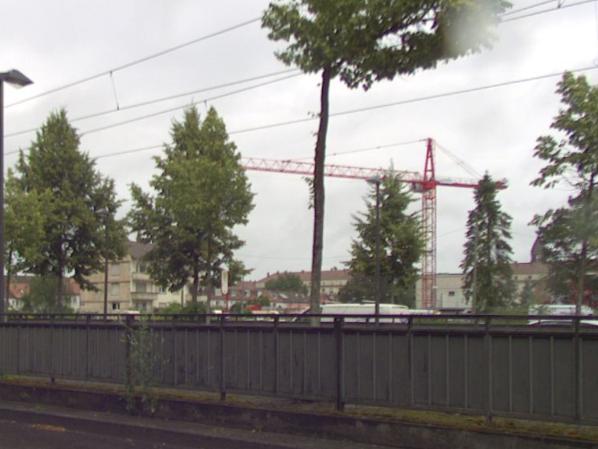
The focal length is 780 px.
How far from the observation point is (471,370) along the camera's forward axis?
7109 millimetres

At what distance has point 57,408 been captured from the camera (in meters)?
9.40

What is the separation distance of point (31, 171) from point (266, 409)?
3624 centimetres

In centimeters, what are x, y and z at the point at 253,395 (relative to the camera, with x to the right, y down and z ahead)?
(-52, 185, 864)

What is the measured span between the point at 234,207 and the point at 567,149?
29.5 ft

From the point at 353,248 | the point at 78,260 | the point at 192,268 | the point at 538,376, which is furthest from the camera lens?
the point at 78,260

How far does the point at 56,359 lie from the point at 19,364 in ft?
2.37

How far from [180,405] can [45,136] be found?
37726 mm

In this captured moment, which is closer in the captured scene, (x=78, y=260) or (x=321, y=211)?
(x=321, y=211)

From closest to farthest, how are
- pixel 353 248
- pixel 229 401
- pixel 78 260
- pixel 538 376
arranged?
pixel 538 376
pixel 229 401
pixel 353 248
pixel 78 260

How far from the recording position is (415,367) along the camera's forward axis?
24.3ft

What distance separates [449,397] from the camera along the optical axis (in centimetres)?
718

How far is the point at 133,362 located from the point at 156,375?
15.2 inches

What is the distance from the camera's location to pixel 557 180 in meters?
19.2

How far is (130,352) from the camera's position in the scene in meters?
9.19

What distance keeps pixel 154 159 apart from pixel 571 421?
31701 millimetres

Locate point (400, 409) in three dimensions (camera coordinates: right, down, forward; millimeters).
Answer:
(945, 1738, 7684)

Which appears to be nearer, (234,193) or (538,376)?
(538,376)

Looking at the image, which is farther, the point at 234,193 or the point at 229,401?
the point at 234,193

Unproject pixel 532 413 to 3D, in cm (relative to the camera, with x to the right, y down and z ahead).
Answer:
(188, 153, 682)

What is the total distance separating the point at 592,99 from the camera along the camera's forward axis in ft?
61.3

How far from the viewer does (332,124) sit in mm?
8798

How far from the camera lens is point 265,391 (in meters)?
8.20
